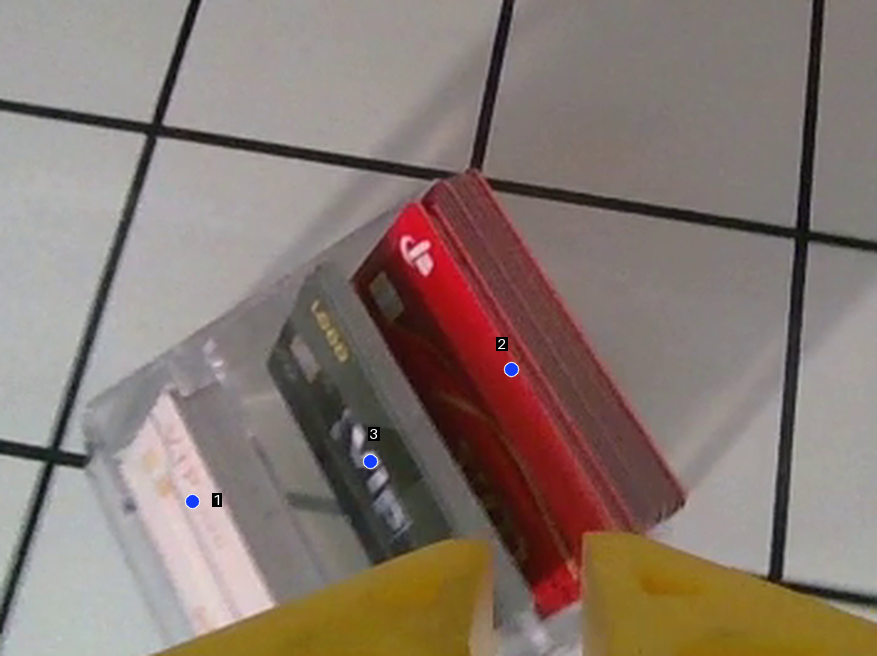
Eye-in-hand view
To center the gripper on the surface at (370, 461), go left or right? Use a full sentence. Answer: Relative to the end effector, the surface at (370, 461) falls on the left.
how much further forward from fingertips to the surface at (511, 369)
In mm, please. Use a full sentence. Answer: Only counting the approach direction, the surface at (511, 369) is forward of the fingertip plane by 99 millimetres.
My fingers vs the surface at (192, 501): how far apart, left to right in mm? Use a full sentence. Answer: The lateral shift required before the jaws line up with the surface at (192, 501) is 76 millimetres left.
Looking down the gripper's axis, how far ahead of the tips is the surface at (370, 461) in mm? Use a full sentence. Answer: Projected onto the approach axis, the distance from the fingertips to the surface at (370, 461) comes to 103 millimetres.
